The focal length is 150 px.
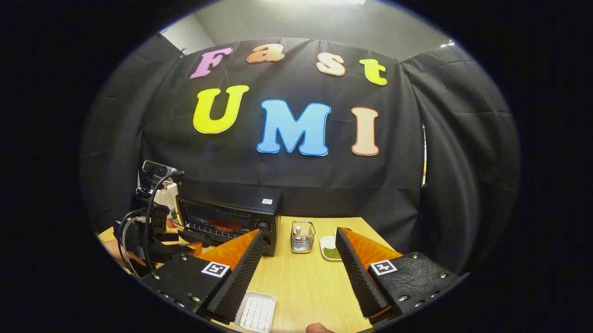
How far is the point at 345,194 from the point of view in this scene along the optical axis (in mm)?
705

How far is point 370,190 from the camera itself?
703 millimetres

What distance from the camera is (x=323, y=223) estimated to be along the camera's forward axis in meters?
0.649

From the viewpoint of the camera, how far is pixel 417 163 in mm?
666

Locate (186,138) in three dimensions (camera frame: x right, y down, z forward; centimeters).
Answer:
(-63.6, -19.8, 65.5)

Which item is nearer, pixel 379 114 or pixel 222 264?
pixel 222 264

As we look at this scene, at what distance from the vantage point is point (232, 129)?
0.668 meters

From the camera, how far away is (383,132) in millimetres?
685

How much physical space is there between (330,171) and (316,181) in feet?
0.294

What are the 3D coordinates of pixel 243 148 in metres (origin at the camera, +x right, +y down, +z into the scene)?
(-0.263, -0.115, 0.680)

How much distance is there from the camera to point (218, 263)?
0.237ft

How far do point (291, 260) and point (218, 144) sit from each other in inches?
26.35

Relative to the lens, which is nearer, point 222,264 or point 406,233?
point 222,264

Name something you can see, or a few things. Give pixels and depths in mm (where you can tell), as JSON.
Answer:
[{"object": "white ridged tray", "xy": [256, 312]}, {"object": "oven", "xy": [231, 220], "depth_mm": 377}]

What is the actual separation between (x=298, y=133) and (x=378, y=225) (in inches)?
28.31

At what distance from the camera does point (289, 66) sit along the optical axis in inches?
25.24

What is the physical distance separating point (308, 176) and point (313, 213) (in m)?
0.216
